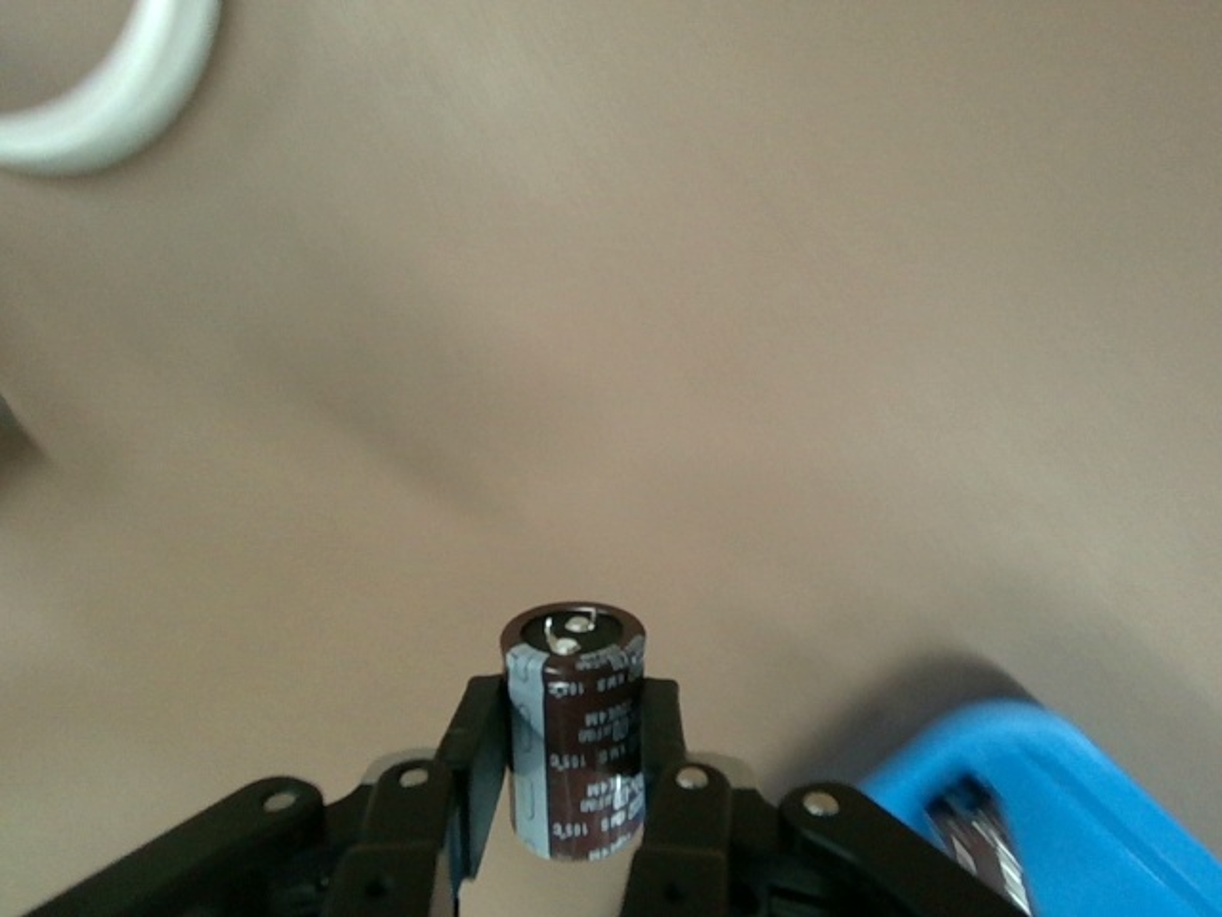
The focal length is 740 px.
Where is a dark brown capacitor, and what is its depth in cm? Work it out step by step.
Position in the image: (571, 738)
Edge pixels: (572, 604), (572, 860)
Span in pixels = 860 - 604 = 256 px
Physical span ≈ 5.2 cm
Depth = focal length × physical span / span in pixels = 740 × 5.2 / 256 = 15.0 cm
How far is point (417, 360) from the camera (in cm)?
29.8
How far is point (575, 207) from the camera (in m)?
0.28
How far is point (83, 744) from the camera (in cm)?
35.5
